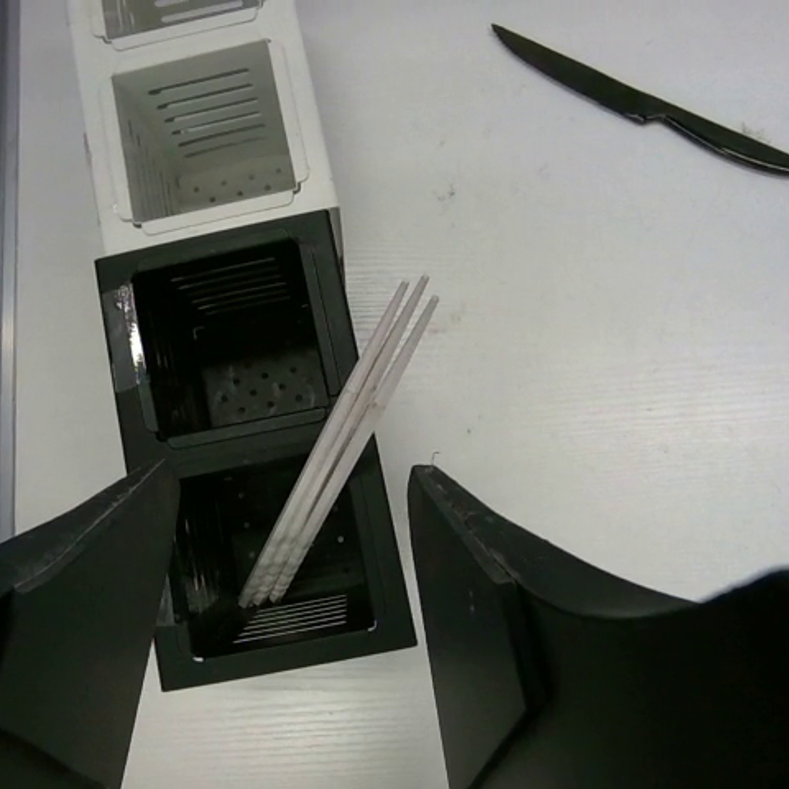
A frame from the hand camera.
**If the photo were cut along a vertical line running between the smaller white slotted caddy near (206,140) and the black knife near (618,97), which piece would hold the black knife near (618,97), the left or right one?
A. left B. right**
B

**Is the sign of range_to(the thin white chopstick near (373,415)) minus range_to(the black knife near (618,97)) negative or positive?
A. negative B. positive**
A

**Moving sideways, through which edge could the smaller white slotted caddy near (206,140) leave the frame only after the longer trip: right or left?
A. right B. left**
A

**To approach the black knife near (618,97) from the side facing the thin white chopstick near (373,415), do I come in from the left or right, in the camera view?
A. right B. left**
B

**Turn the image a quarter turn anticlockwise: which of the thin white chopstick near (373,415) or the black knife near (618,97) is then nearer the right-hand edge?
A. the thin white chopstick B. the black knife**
A

